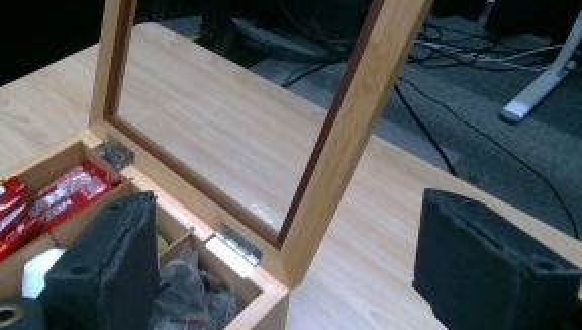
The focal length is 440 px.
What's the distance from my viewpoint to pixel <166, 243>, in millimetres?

325

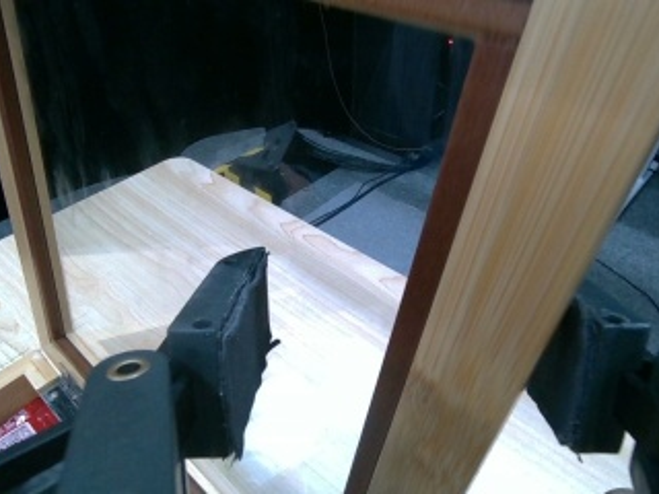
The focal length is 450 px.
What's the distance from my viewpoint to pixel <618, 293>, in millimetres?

1216

